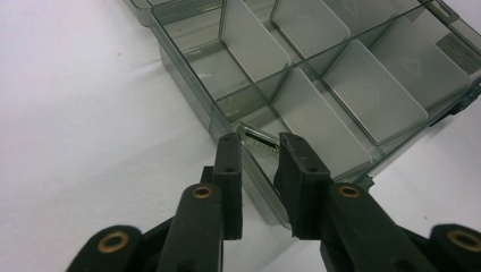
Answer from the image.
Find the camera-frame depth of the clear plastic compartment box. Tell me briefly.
Its depth is about 158 millimeters.
